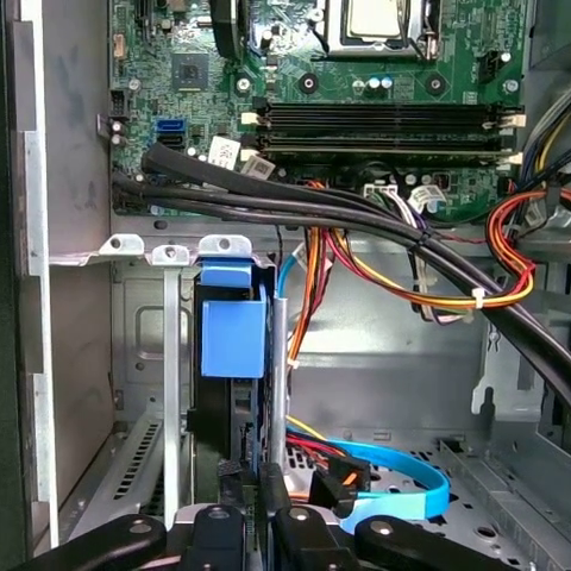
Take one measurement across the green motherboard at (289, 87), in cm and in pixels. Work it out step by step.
True size: about 24.2 cm
Endpoints: (111, 87), (520, 87)
Apparent size = 520 - 111 = 409 px
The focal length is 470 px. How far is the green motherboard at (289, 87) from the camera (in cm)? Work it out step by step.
Distance from the camera = focal length * true size / apparent size = 470 * 24.2 / 409 = 27.8 cm
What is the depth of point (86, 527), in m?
0.191
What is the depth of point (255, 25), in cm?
27.7
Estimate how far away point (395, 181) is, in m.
0.267
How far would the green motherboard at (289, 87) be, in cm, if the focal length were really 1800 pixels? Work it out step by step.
Distance from the camera = focal length * true size / apparent size = 1800 * 24.2 / 409 = 106.5 cm
